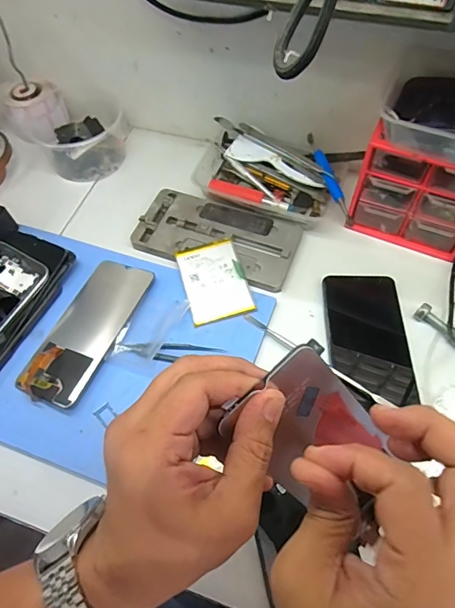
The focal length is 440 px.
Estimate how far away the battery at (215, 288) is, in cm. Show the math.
Edges: (205, 245), (225, 319)
Real size ~ 8.0 cm
Size in the image = sqrt((225 - 205)**2 + (319 - 245)**2) = 77 px
Distance from the camera = focal length * real size / size in the image = 440 * 8.0 / 77 = 45.7 cm
